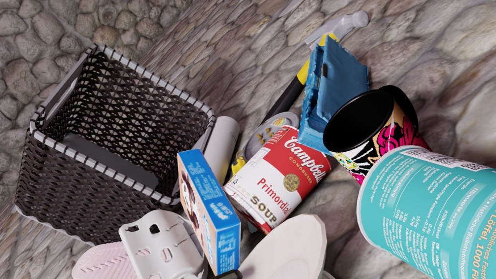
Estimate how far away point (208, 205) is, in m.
0.556
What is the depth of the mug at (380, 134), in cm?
48.2
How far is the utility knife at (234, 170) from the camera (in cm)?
70.8
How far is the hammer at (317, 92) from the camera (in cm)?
81.5
